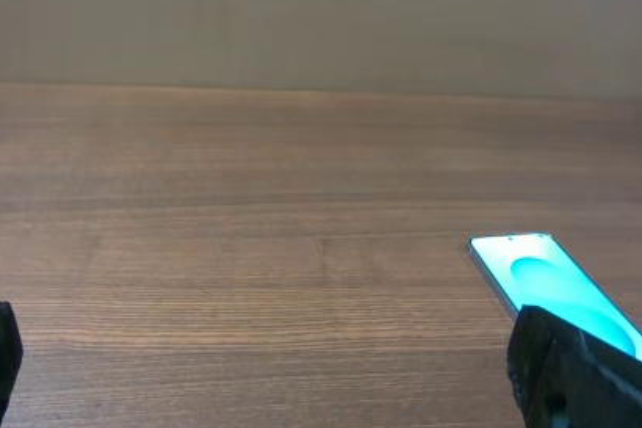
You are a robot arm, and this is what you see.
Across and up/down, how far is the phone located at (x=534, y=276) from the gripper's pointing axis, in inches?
Right: 7.2 in, then down: 6.3 in.

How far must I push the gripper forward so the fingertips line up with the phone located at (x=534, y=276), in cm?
20.7 cm.

